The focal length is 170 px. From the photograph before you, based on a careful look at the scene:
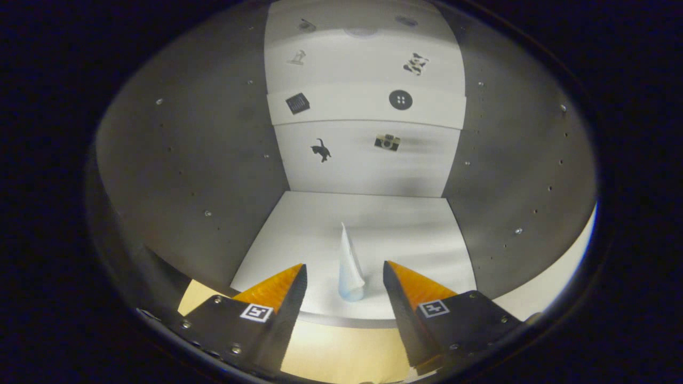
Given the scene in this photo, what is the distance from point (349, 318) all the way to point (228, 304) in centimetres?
15.4

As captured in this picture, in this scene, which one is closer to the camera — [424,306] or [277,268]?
[424,306]

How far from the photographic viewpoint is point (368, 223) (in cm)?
28.0

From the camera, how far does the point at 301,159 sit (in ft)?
1.09

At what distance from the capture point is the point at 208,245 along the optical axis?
16.0 cm

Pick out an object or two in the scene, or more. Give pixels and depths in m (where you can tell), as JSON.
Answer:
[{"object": "open cabinet", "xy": [213, 160], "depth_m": 0.169}, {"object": "pale yellow tabletop", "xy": [341, 352]}, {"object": "small white tube", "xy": [349, 266]}, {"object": "white floor", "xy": [373, 229], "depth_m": 0.270}, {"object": "shelf", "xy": [368, 106], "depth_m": 0.244}]

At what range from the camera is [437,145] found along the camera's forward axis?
0.871 ft

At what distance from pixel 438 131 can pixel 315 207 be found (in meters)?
0.27

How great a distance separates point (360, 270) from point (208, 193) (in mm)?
226

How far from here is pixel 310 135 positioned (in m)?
0.29

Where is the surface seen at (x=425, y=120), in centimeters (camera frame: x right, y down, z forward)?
(13.2, -14.9, 23.9)

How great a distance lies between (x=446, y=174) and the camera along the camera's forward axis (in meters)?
0.30

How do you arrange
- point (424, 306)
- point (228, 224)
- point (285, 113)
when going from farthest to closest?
point (285, 113) > point (228, 224) > point (424, 306)

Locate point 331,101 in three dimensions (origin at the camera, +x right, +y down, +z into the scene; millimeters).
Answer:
(-23, -184, 246)

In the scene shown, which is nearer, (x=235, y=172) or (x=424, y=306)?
(x=424, y=306)

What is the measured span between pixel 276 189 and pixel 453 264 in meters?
0.35

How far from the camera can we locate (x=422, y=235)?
0.824 feet

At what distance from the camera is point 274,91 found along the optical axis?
0.24 meters
